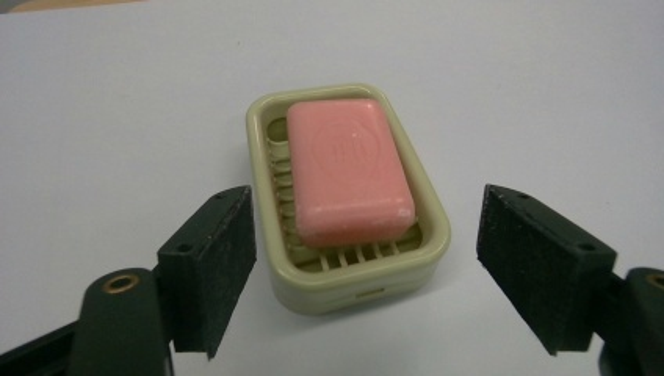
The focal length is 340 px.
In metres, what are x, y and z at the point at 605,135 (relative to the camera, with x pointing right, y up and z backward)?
(0.195, 0.038, -0.241)

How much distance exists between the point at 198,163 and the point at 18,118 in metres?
0.13

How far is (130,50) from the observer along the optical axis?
0.894 feet

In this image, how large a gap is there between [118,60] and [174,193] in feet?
0.48

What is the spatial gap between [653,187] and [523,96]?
0.10m

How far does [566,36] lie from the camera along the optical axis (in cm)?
31.1

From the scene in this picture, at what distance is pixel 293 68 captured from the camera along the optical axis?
268mm

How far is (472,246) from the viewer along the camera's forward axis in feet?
0.61

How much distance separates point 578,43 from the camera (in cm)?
30.7

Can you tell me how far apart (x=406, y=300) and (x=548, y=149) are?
0.496 feet

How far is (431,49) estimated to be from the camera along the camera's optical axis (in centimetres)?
29.0

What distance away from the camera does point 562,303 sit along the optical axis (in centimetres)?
7.1

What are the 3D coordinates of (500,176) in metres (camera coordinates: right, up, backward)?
(0.107, 0.008, -0.216)

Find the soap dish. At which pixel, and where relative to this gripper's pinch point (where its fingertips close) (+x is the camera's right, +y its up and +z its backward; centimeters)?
[353,293], offset (0.0, -4.0, -3.9)

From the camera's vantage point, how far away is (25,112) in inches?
9.04

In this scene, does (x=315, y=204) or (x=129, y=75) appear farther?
(x=129, y=75)

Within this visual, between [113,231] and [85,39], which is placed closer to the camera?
[113,231]
